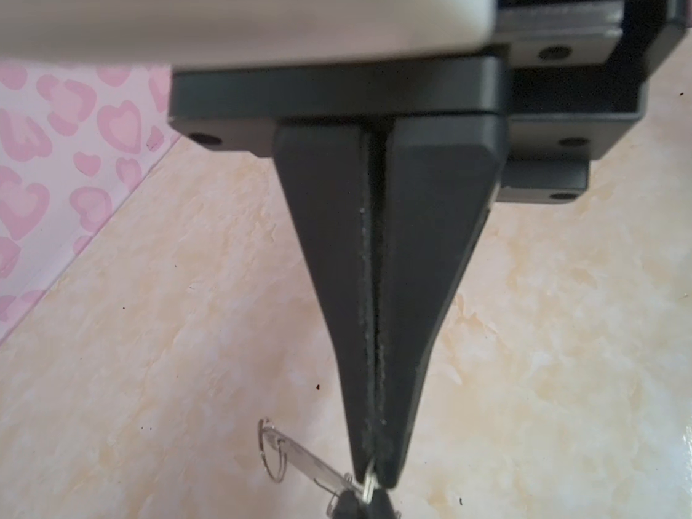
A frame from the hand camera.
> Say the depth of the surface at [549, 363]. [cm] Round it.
About 30 centimeters
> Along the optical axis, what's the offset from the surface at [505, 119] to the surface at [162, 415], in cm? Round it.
About 30 centimeters
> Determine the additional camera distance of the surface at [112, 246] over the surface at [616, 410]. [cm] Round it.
About 28 centimeters
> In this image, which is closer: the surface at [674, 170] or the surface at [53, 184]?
The surface at [674, 170]
